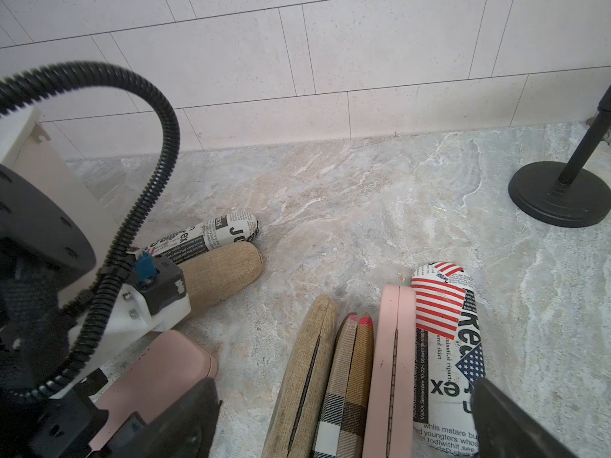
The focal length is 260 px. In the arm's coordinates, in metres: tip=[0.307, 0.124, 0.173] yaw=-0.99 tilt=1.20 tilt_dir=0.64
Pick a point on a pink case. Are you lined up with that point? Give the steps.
Pink case: pixel (174, 363)
Going straight down, the gripper lands at: (362, 435)
Gap right in the image ≈ -0.189 m
Gap up in the image ≈ 0.063 m
Image right, in the arm's axes = (cos(yaw), sin(yaw)) = (cos(-0.99), sin(-0.99)) = (0.549, -0.836)
Image up, in the arm's axes = (-sin(yaw), cos(yaw)) = (0.836, 0.549)
Move = gap right * image right + gap up * image up = -0.189 * (0.549, -0.836) + 0.063 * (0.836, 0.549) = (-0.051, 0.193) m
Goal = tip + move = (0.307, 0.124) + (-0.051, 0.193) = (0.256, 0.317) m
Distance to move = sqrt((-0.051)^2 + 0.193^2) = 0.200 m
Lined up (within 0.02 m)? 0.200 >= 0.02, so no
